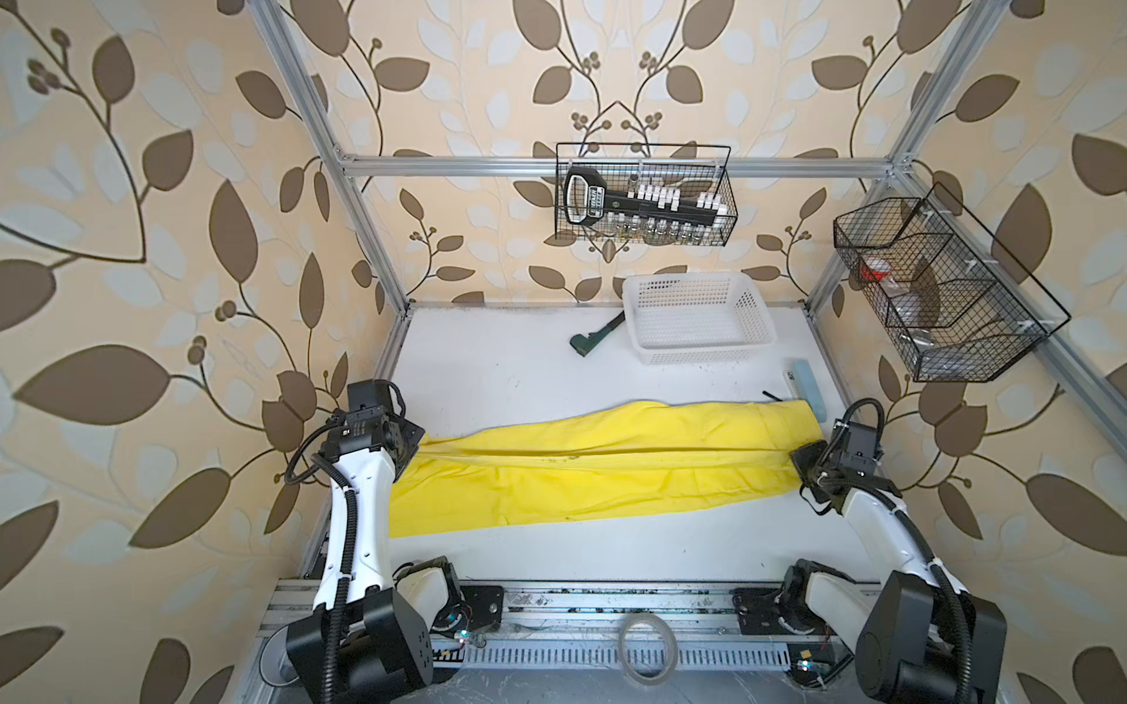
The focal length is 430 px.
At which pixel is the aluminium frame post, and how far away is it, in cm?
(982, 16), 71.9 cm
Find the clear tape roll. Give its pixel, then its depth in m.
(672, 646), 0.686 m
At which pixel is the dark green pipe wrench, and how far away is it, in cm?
(582, 344), 113.1 cm
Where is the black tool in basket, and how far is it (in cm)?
(589, 199), 86.6 cm
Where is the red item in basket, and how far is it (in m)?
(865, 271), 0.836 m
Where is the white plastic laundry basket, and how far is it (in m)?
(695, 317), 1.207 m
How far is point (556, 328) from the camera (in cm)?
119.9
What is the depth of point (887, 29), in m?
0.760
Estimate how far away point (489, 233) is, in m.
1.085
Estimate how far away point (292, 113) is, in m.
0.827
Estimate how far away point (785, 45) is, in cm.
77.9
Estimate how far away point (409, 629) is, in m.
0.394
